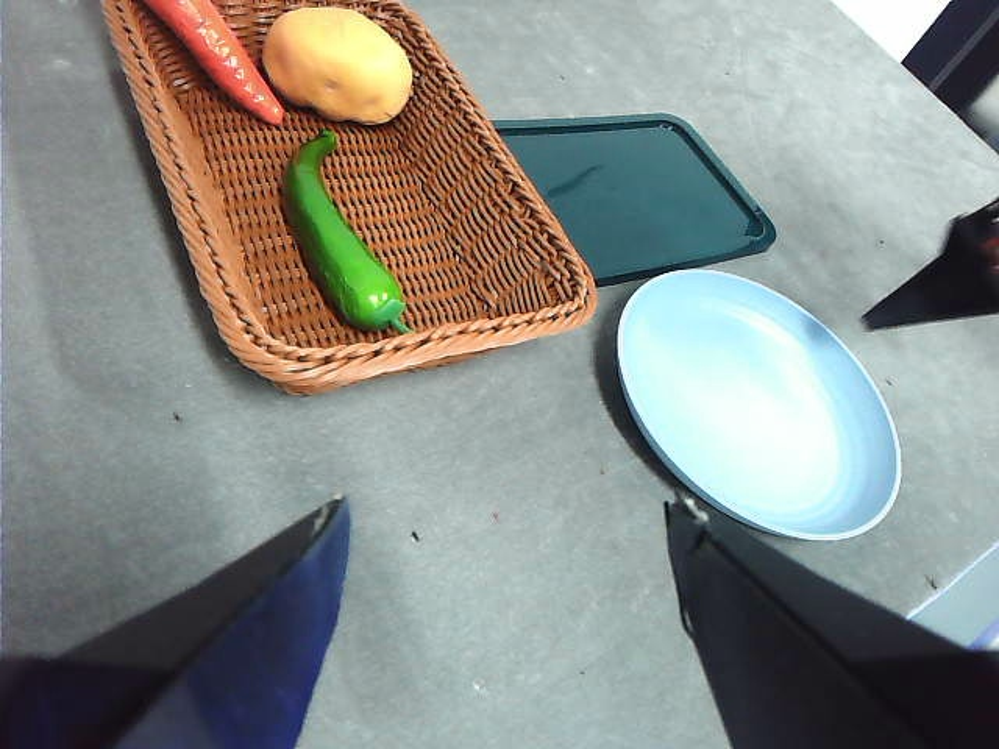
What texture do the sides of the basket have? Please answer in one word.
Woven
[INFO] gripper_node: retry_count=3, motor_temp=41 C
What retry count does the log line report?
The log line reports a retry count of 3.
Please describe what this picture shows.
The picture shows a grey surface holding a basket of vegetable-like items, a dark rectangular tray and a round light blue dish, with the dark fingers of a gripper in the foreground.
Determine the lateral and vertical displacement of the end effector required to align it with the potato located at (339, 61) in the gripper frame. (in centimeters)
left by 10.2 cm, up by 9.8 cm
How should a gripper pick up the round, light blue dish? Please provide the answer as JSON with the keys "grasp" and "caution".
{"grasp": "Pinch the raised rim with one finger inside and one outside.", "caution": "Keep the dish level and lift it slowly so that it does not tip."}
